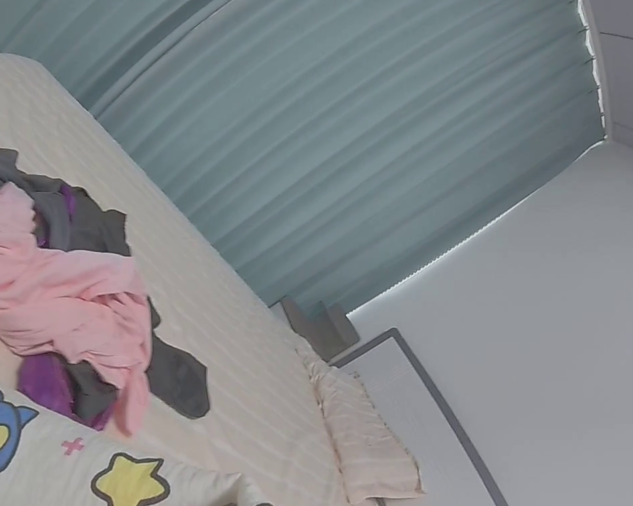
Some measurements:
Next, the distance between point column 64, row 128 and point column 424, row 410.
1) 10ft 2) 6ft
2) 6ft
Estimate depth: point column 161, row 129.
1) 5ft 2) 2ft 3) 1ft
1) 5ft
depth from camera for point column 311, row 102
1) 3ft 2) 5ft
2) 5ft
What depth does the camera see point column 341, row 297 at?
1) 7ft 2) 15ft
1) 7ft
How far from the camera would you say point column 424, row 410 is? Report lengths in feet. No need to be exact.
5ft
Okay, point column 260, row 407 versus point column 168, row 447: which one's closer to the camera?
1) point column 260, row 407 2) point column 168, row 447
2) point column 168, row 447
